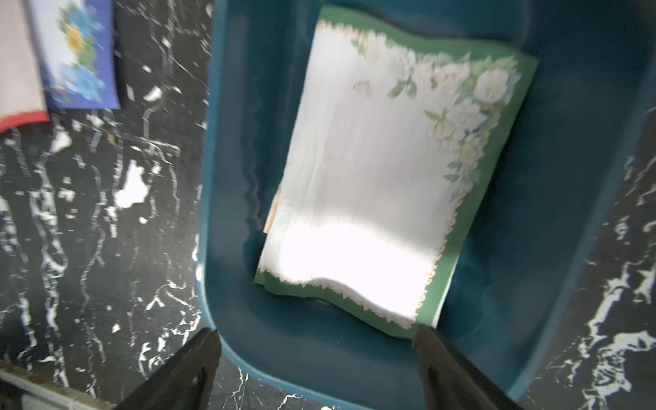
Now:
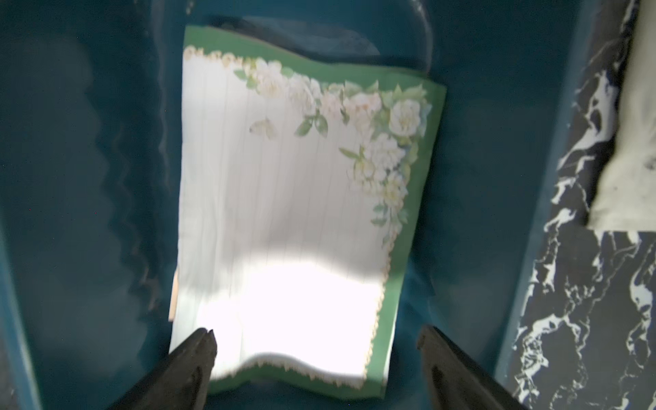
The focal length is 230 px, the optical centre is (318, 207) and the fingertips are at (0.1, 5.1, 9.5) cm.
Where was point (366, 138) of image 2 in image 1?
[451, 102]
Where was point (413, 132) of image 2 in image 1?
[498, 99]
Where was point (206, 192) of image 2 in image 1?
[312, 132]
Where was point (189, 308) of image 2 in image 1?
[282, 222]
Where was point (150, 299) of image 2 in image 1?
[255, 209]
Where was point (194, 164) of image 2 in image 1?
[307, 110]
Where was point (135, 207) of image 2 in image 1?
[259, 136]
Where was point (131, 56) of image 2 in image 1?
[282, 27]
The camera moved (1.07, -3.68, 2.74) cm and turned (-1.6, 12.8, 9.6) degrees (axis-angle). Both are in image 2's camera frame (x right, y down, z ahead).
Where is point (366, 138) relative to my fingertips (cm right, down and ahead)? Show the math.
Same point in image 1: (451, 102)
Lens distortion: small
With the camera's turn undone = (451, 102) rotated by (1.6, -12.8, -9.6) degrees = (373, 89)
Parallax in y = 89 - 138 = -49 px
Pixels from centre = 89 - 207 = -118 px
Depth = (focal length * move down - pixels from centre * move ahead) / parallax = (230 * (-3.68) - (-118) * 2.74) / (-49) = (-846.4 - (-323.32)) / (-49) = -523.08 / (-49) = 10.7 cm
Right of the camera ~ 2.3 cm
Down from the camera ~ -3.0 cm
Offset = (right, down, depth) - fingertips = (2.3, -3.0, 10.7) - (0.1, 5.1, 9.5) = (2.2, -8.1, 1.2) cm
Between the fingers? no
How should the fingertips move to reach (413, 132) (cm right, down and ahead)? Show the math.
Same point in image 1: (498, 99)
Lens distortion: small, but non-square pixels can throw off triangulation
Depth by eye ~ 11.3 cm
Right of the camera ~ 4.7 cm
Down from the camera ~ -3.5 cm
Offset = (right, down, depth) - fingertips = (4.7, -3.5, 11.3) - (0.1, 5.1, 9.5) = (4.6, -8.6, 1.8) cm
Between the fingers? no
